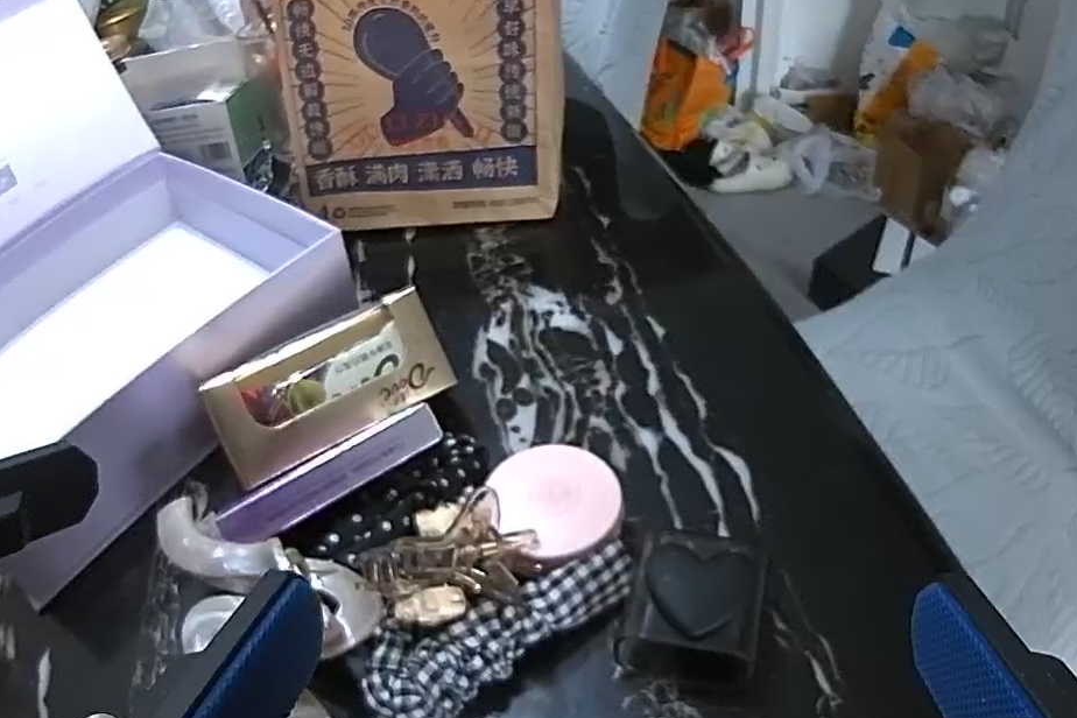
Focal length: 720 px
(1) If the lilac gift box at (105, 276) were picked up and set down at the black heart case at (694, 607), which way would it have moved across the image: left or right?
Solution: right
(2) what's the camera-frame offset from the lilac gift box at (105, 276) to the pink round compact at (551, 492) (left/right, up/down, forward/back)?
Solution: 32.0 centimeters right, 10.5 centimeters down, 13.5 centimeters back
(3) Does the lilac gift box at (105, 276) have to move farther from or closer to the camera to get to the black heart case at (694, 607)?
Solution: closer
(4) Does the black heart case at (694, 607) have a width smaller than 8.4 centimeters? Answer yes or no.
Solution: yes
